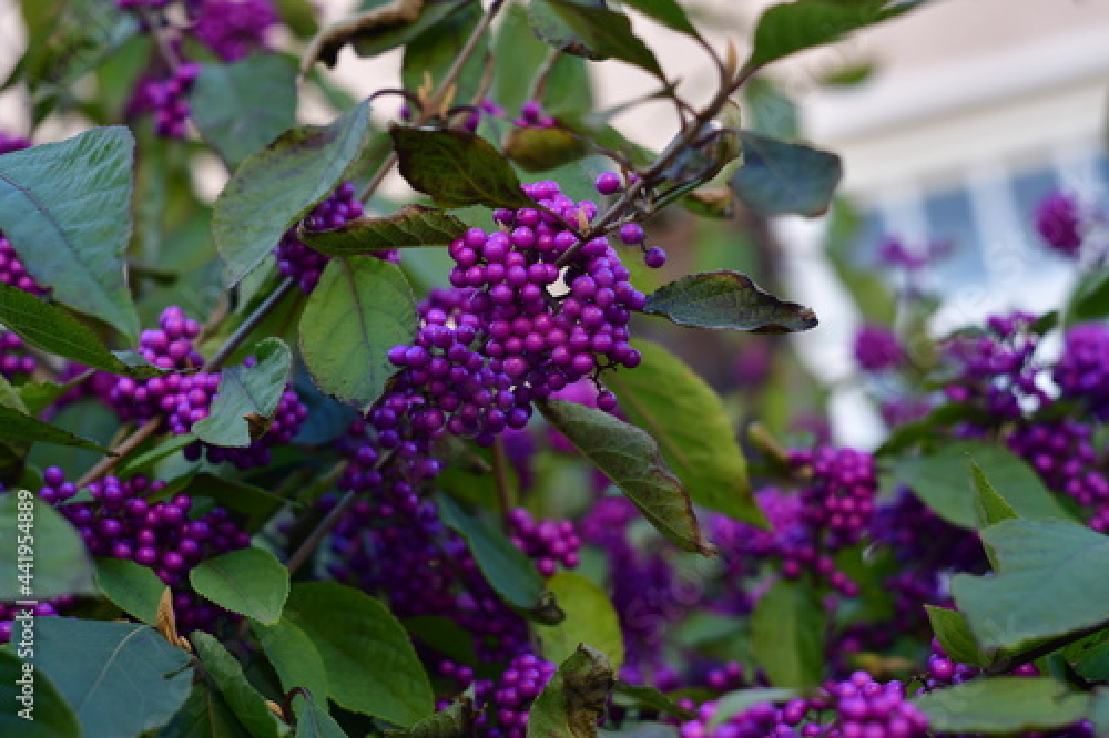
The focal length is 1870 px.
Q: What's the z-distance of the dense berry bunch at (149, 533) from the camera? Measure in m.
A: Roughly 0.398 m.
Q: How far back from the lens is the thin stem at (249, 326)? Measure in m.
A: I'd say 0.423 m.
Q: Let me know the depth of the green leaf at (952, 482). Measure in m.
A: The depth is 0.476 m.
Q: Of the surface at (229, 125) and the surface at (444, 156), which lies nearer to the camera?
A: The surface at (444, 156) sits closer.
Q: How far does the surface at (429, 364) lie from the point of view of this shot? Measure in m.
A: About 0.383 m.
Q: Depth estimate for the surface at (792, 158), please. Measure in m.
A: That's 0.411 m.
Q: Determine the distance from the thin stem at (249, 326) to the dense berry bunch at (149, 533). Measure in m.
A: Best guess: 0.054 m.
